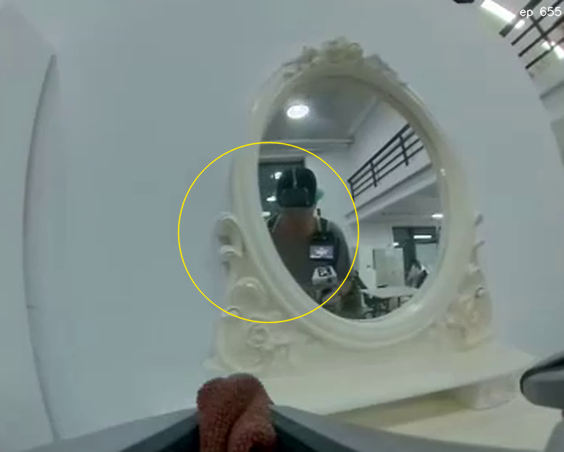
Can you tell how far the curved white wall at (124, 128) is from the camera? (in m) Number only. 0.518
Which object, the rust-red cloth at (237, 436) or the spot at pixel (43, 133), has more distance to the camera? spot at pixel (43, 133)
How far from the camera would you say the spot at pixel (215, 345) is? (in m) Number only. 0.402
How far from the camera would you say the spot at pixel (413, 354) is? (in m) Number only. 0.457
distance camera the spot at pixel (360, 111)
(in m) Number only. 0.561
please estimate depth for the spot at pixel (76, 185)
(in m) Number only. 0.474
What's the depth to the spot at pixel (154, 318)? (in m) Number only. 0.435
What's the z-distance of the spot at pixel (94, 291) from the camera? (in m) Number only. 0.426
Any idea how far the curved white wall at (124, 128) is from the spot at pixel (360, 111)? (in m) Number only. 0.560
